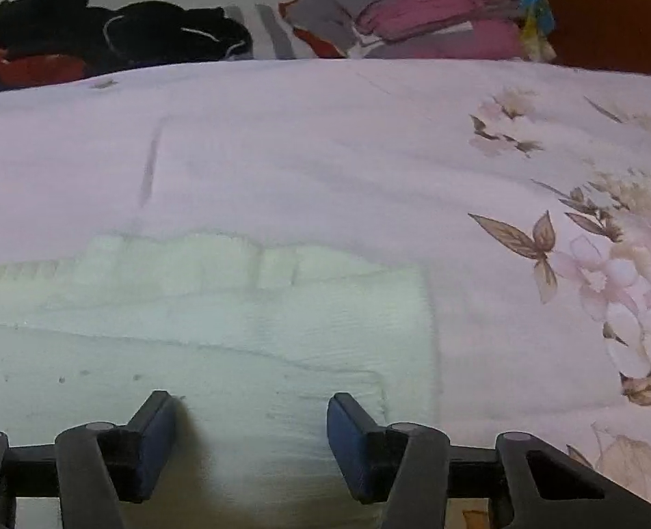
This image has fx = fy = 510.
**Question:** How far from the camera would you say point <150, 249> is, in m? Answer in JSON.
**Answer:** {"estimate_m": 0.211}

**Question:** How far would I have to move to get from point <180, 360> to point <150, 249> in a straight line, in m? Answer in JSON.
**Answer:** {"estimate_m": 0.067}

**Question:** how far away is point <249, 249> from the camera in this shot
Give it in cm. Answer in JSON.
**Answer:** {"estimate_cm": 21.5}

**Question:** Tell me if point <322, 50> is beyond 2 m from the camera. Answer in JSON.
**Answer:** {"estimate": false}

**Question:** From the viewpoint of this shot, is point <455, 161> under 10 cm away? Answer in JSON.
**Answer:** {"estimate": false}

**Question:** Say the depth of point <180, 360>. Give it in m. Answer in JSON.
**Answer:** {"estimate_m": 0.163}

